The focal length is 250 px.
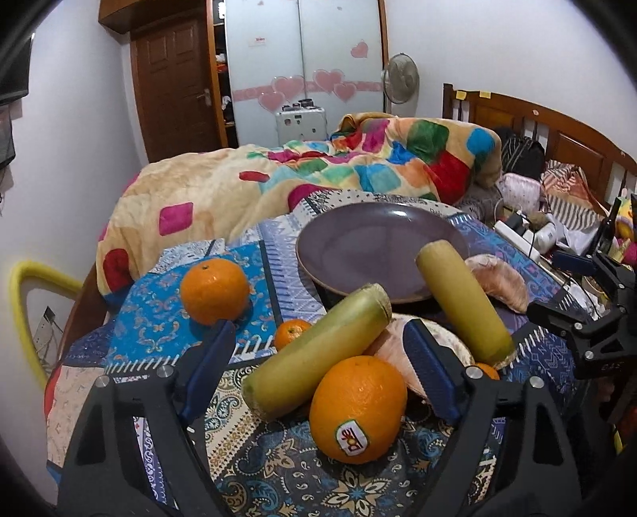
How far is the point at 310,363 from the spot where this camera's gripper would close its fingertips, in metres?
0.03

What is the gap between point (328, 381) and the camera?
10.8 centimetres

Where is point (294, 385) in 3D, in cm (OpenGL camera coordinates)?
(-1.4, -7.4, -12.6)

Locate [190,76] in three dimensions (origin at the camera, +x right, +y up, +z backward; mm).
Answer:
(-1287, 1790, -1679)

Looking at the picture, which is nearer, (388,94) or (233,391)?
(233,391)

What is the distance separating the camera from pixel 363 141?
3.031 feet

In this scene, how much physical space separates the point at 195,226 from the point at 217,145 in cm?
219.6

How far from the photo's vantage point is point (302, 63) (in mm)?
1550

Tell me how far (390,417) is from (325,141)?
1155mm

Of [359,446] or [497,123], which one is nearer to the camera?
[359,446]

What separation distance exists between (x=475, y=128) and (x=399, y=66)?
4.223 ft

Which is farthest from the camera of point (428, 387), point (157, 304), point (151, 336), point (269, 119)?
point (269, 119)

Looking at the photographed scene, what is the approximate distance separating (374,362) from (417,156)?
744 mm

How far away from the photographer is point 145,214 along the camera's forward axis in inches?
19.55

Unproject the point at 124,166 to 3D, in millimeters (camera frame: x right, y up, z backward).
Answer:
(-1811, 838, -1608)

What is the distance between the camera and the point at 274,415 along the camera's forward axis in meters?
0.12

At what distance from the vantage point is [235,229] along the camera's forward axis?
0.47 m

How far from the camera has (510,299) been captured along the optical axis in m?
0.18

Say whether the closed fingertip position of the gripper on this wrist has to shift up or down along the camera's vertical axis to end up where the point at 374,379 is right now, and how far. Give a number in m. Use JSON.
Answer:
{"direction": "down", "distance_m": 0.023}

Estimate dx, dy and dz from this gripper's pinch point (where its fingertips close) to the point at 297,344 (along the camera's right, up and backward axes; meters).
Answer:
(-0.013, -0.018, -0.011)

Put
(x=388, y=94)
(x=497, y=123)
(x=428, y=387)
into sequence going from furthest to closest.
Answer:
(x=388, y=94) > (x=497, y=123) > (x=428, y=387)

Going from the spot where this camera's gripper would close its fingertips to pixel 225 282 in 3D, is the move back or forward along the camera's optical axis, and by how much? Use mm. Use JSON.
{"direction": "forward", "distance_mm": 64}

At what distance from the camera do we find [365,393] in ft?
0.32

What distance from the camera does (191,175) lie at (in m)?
0.63

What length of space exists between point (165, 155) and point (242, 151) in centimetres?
195.7

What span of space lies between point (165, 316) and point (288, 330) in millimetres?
151

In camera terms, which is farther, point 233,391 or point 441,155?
point 441,155
